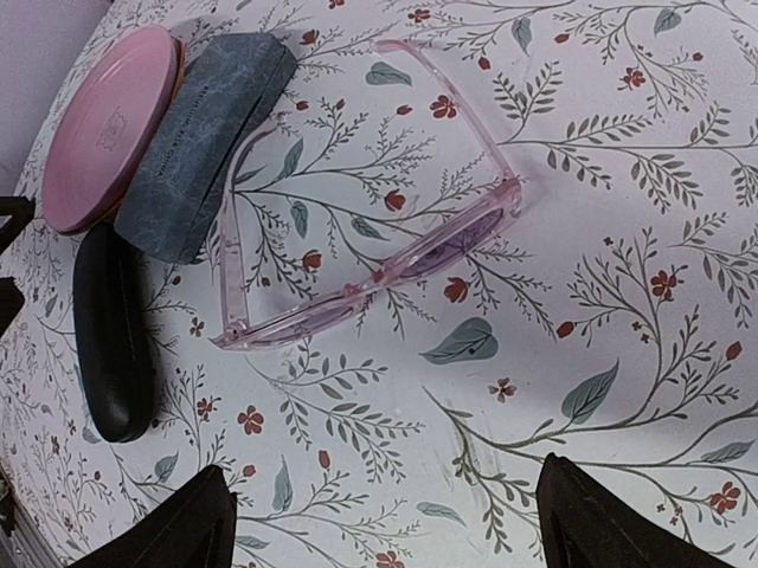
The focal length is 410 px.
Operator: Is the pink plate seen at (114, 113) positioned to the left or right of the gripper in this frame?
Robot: Left.
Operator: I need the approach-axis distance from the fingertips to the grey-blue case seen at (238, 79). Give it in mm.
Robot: 186 mm.
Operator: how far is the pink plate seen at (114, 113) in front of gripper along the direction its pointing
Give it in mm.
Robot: 275 mm.
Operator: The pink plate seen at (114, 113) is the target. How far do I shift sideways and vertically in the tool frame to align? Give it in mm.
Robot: Left: 249 mm and up: 103 mm.
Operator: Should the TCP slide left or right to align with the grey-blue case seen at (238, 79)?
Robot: Left.
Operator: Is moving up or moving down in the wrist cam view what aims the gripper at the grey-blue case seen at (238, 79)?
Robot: Up.
